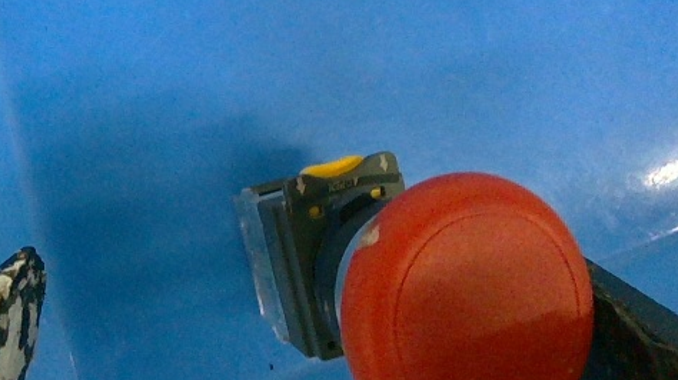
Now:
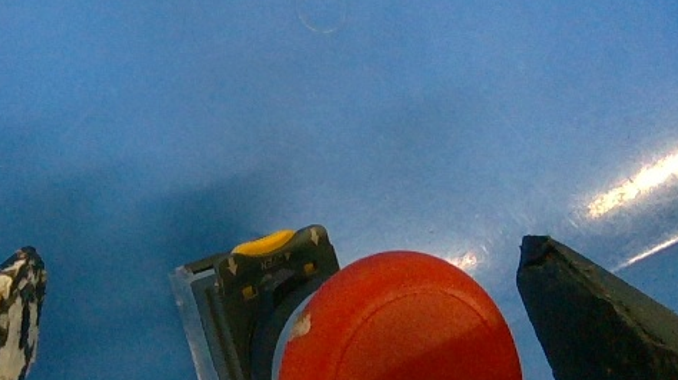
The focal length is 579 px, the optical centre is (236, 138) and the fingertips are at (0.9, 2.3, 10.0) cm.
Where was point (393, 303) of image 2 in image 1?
[463, 220]
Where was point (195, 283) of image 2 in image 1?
[261, 203]
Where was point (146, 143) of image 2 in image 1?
[219, 70]
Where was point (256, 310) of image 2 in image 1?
[322, 229]
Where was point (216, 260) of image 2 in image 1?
[284, 181]
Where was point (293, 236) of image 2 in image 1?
[362, 161]
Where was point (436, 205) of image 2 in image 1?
[504, 147]
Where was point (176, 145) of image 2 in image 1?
[248, 73]
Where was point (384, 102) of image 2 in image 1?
[456, 39]
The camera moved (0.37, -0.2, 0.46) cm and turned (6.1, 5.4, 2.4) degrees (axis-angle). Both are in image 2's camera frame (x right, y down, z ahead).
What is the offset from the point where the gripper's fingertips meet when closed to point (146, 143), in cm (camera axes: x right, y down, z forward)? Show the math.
Match in image 1: (219, 70)
Lens distortion: small
Corrected for the turn = (219, 70) rotated by (-6.1, -5.4, -2.4) degrees = (163, 134)
Shift in x = 163 - 146 = 17 px
Pixels from centre = 163 - 236 = -73 px
Depth = (focal length * move right - pixels from centre * move ahead) / shift = (579 * 0.37 - (-73) * 0.46) / 17 = (214.23 - (-33.58)) / 17 = 247.81 / 17 = 14.6 cm
Right of the camera = (x - centre x) * depth / focal length = (146 - 236) * 14.6 / 579 = -2.3 cm
Down from the camera = (y - centre y) * depth / focal length = (143 - 138) * 14.6 / 579 = 0.1 cm
Offset = (right, down, depth) - fingertips = (-2.3, 0.1, 14.6) - (0.9, 2.3, 10.0) = (-3.2, -2.2, 4.6) cm
Between the fingers? no
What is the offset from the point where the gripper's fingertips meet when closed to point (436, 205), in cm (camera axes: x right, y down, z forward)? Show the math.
Match in image 1: (504, 147)
Lens distortion: small
Corrected for the turn = (504, 147) rotated by (-6.1, -5.4, -2.4) degrees = (443, 198)
Shift in x = 443 - 436 = 7 px, too small to triangulate
Depth ≈ 16.8 cm
Right of the camera = (x - centre x) * depth / focal length = (436 - 236) * 16.8 / 579 = 5.8 cm
Down from the camera = (y - centre y) * depth / focal length = (205 - 138) * 16.8 / 579 = 1.9 cm
Offset = (right, down, depth) - fingertips = (5.8, 1.9, 16.8) - (0.9, 2.3, 10.0) = (4.9, -0.4, 6.8) cm
Between the fingers? no
